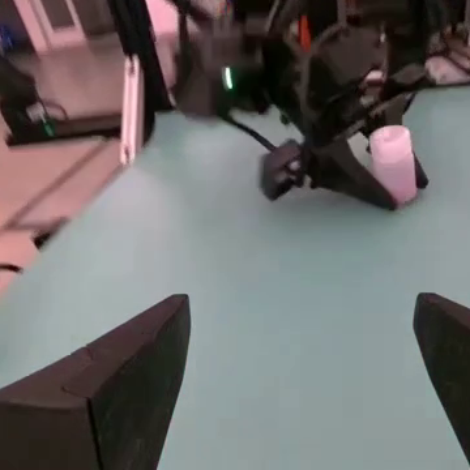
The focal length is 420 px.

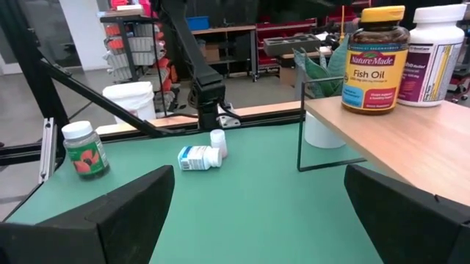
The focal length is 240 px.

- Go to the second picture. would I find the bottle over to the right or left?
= right
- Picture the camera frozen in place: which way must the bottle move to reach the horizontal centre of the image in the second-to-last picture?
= left
